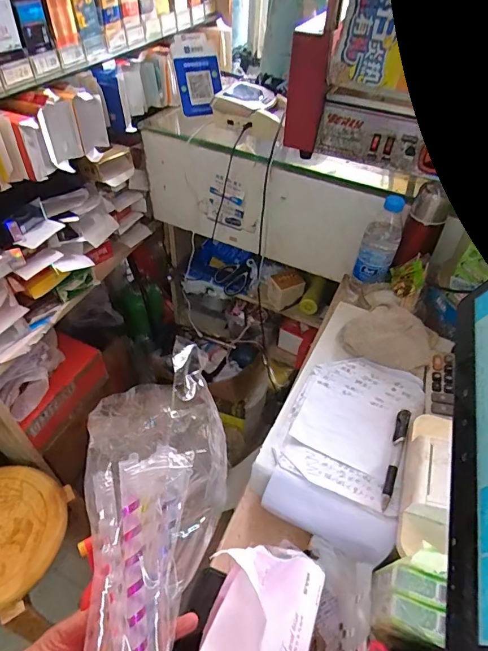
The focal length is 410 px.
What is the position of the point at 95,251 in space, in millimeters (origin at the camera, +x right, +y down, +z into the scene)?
(-351, -174, 969)

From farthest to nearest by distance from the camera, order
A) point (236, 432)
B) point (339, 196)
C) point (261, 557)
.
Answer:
point (236, 432) > point (339, 196) > point (261, 557)

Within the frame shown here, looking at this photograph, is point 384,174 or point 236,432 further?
point 236,432

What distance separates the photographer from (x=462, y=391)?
402mm

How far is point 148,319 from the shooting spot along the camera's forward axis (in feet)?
4.27

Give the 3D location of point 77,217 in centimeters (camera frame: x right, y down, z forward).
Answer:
(-34.7, -22.4, 85.5)

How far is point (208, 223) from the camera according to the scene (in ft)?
3.29

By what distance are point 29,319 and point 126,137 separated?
17.49 inches

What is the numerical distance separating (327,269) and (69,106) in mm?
604

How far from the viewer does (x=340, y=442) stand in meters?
0.52

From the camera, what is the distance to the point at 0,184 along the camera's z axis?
2.269ft

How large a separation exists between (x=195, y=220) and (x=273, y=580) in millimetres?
839

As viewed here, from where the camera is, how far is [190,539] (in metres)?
0.37

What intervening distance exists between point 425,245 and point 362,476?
43.4cm

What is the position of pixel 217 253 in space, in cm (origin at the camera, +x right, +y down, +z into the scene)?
(-7.7, -21.1, 120.3)

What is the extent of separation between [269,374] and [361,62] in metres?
0.84

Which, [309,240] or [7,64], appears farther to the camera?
[309,240]

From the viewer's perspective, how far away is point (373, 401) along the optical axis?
562 mm

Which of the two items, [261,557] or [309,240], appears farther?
[309,240]

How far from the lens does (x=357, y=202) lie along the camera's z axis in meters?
0.84

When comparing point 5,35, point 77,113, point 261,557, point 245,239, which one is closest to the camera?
point 261,557

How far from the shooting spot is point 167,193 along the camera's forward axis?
3.341 feet

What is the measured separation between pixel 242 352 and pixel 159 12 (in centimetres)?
89.8
